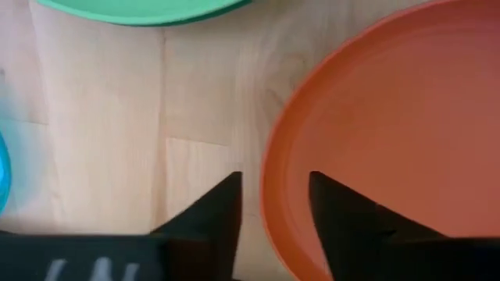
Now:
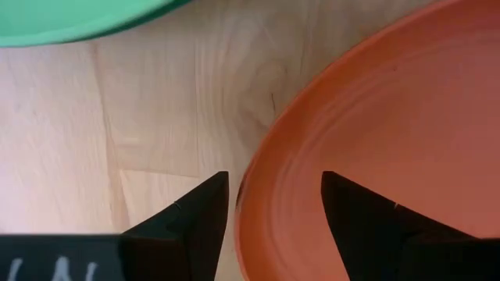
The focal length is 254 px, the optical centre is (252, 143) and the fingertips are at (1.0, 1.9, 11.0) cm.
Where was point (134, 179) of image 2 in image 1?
[176, 146]
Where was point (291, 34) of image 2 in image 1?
[308, 35]
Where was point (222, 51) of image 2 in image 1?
[257, 47]
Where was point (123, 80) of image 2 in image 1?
[182, 65]
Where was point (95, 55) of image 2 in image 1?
[163, 46]
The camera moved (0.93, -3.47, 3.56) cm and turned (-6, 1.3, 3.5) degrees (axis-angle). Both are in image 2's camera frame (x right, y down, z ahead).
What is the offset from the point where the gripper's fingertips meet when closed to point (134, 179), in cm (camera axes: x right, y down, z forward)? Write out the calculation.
In image 1: (176, 146)
Lens distortion: small
Corrected for the turn = (176, 146) rotated by (6, -1.3, -3.5) degrees = (169, 124)
Shift in y = 124 - 179 = -55 px
Pixels from centre = 124 - 143 = -19 px
Depth = (focal length · move down - pixels from centre · move ahead) / shift = (254 · (-3.47) - (-19) · 3.56) / (-55) = (-881.38 - (-67.64)) / (-55) = -813.74 / (-55) = 14.8 cm
Right of the camera = (x - centre x) · depth / focal length = (134 - 252) · 14.8 / 254 = -6.9 cm
Down from the camera = (y - centre y) · depth / focal length = (179 - 143) · 14.8 / 254 = 2.1 cm
Offset = (right, down, depth) - fingertips = (-6.9, 2.1, 14.8) - (1.0, 1.9, 11.0) = (-7.9, 0.2, 3.8) cm
Between the fingers? no
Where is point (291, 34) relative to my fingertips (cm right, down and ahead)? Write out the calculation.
In image 1: (308, 35)
Lens distortion: small
Corrected for the turn = (308, 35) rotated by (6, -1.3, -3.5) degrees = (297, -1)
Shift in y = -1 - 34 = -35 px
Pixels from centre = -1 - 143 = -144 px
Depth = (focal length · move down - pixels from centre · move ahead) / shift = (254 · (-3.47) - (-144) · 3.56) / (-35) = (-881.38 - (-512.64)) / (-35) = -368.74 / (-35) = 10.5 cm
Right of the camera = (x - centre x) · depth / focal length = (291 - 252) · 10.5 / 254 = 1.6 cm
Down from the camera = (y - centre y) · depth / focal length = (34 - 143) · 10.5 / 254 = -4.5 cm
Offset = (right, down, depth) - fingertips = (1.6, -4.5, 10.5) - (1.0, 1.9, 11.0) = (0.6, -6.4, -0.5) cm
Between the fingers? no
